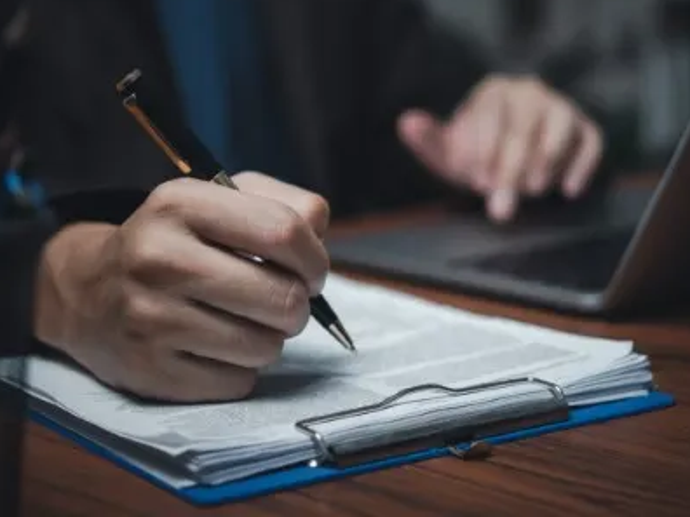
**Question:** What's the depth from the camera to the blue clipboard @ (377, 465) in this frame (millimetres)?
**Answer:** 723 millimetres

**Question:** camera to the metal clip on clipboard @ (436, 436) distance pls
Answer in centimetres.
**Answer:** 73.9 centimetres

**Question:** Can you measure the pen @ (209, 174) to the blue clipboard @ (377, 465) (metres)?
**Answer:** 0.143 metres

